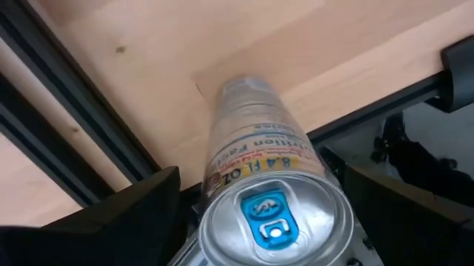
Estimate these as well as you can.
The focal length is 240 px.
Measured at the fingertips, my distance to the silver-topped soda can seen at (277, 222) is 0.031 m.
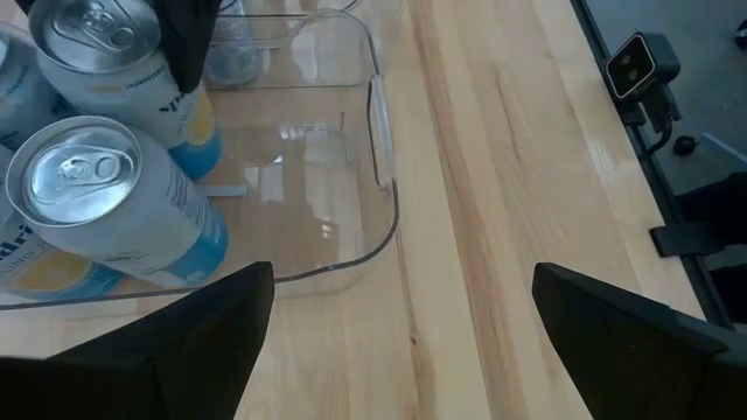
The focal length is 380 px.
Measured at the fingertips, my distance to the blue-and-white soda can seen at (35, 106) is 0.217 m.
